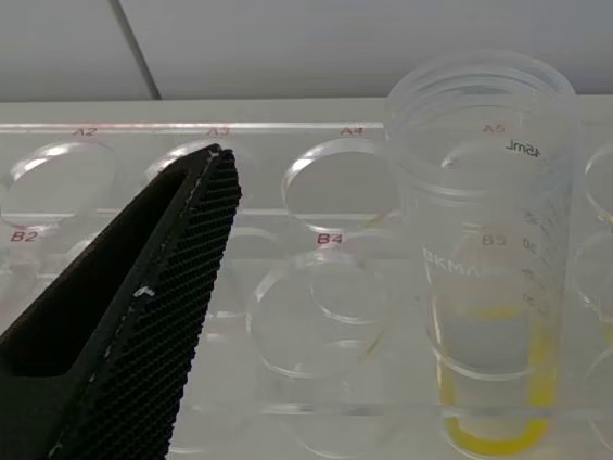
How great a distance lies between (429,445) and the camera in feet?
0.637

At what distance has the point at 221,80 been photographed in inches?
13.02

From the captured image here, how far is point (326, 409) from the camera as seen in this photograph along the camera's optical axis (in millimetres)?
206

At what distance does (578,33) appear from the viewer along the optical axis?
27.7 centimetres

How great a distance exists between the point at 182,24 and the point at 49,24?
2.31 inches

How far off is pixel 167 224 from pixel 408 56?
219 millimetres

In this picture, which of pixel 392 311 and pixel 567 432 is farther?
pixel 392 311

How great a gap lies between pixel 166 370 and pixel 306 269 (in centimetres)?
13.6

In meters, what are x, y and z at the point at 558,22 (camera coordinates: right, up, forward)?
(0.103, 0.086, 0.275)

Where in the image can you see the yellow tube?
[487,279]

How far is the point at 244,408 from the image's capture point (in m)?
0.211

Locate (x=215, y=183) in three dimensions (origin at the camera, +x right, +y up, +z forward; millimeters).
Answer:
(-14, 8, 123)

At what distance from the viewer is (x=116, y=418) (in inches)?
3.40

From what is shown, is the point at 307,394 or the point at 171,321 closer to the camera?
the point at 171,321

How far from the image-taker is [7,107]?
1.151 feet

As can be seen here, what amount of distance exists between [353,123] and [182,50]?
0.084m

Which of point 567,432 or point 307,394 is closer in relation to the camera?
point 567,432

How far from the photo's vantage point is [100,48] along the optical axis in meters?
0.330
